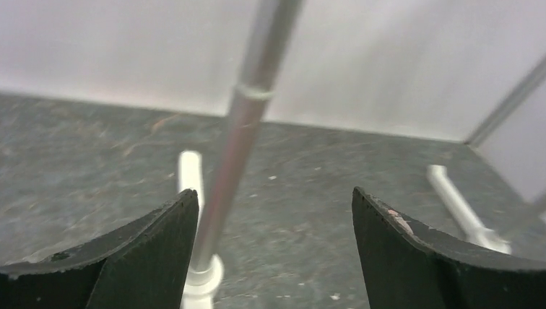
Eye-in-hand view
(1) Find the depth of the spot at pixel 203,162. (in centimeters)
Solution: About 49.1 cm.
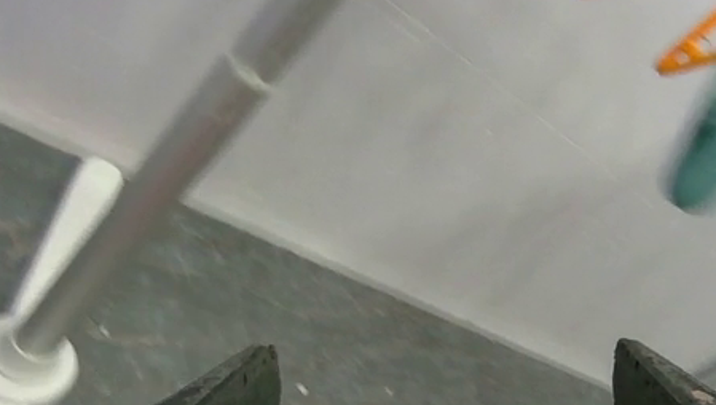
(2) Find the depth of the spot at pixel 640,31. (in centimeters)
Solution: About 58.1 cm.
